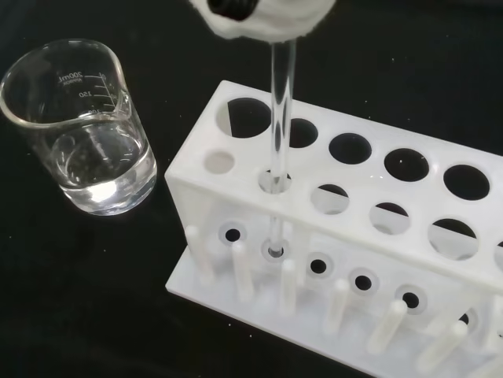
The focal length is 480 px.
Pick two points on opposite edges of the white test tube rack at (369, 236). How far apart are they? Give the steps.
True span ≈ 13.2 cm
Opposite edges: (313, 351), (375, 122)
Span in the image = sqrt((375 - 313)^2 + (351 - 122)^2) = 237 px
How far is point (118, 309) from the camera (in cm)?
29.6
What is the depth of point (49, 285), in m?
0.306
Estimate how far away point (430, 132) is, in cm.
35.6
